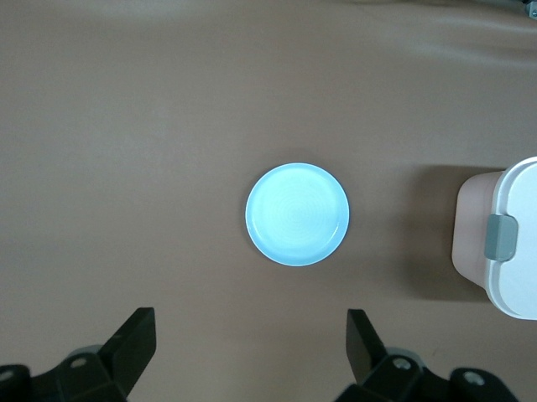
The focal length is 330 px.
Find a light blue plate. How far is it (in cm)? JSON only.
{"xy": [297, 205], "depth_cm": 59.6}
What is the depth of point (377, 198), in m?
0.604
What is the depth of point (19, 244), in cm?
58.8
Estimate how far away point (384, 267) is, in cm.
61.4
